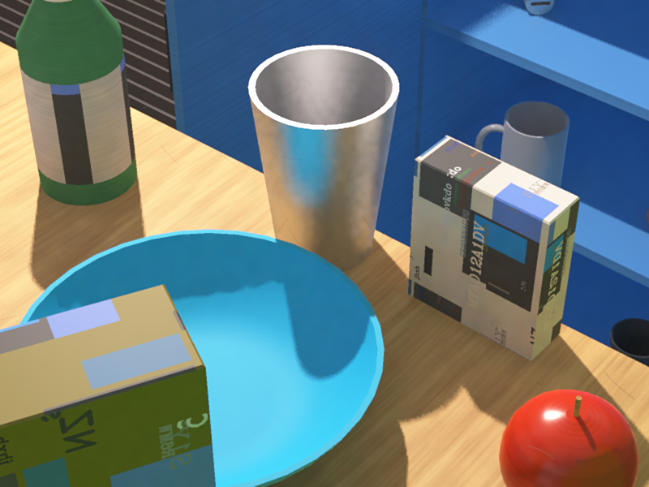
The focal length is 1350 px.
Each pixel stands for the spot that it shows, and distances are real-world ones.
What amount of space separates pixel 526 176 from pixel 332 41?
1.032 m

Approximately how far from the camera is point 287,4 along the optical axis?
1547mm

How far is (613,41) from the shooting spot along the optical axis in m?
1.727

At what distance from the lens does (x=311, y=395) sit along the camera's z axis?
2.119 ft

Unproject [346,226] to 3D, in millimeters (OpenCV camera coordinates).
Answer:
(12, -9, 700)

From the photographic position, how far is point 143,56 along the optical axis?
103.71 inches

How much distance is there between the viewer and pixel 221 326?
0.685 metres

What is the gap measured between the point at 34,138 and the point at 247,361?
0.191 m

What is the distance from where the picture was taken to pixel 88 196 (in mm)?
764

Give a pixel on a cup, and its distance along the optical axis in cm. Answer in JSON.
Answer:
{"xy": [324, 161], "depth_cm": 66.3}

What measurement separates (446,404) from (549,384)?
0.174 ft

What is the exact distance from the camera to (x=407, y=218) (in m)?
1.989

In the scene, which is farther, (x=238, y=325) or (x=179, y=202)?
(x=179, y=202)

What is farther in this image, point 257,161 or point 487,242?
point 257,161

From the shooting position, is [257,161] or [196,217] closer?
[196,217]

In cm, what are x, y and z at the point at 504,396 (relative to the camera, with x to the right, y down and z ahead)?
(8.7, 7.4, 65.5)

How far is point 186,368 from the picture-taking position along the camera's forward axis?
40.8 cm

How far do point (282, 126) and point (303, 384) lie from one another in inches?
4.92
